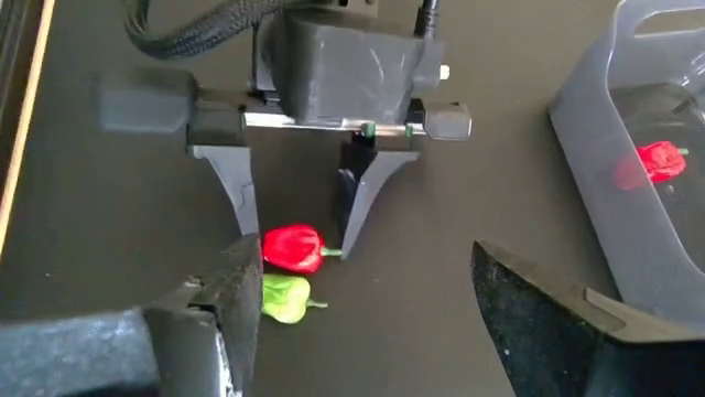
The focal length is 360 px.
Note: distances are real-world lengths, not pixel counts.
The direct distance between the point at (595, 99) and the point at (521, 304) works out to 19.9 cm.
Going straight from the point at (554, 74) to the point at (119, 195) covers 33.7 cm.
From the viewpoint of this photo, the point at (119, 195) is 23.7 cm away.
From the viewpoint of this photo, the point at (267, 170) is 24.7 cm away.
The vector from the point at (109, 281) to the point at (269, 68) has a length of 16.4 cm.
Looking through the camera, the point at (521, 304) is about 7.8 cm away.
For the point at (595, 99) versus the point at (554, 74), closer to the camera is the point at (595, 99).
